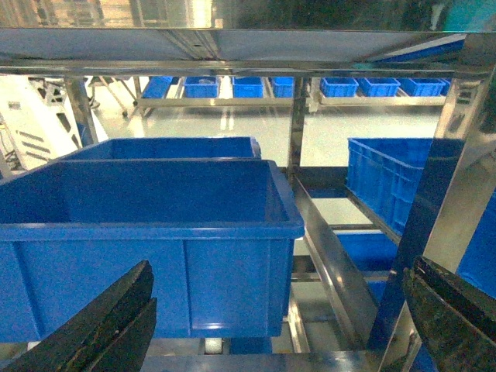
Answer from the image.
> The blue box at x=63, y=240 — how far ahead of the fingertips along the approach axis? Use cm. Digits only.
20.1
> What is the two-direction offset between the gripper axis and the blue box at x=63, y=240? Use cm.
22.3 left, 15.3 down
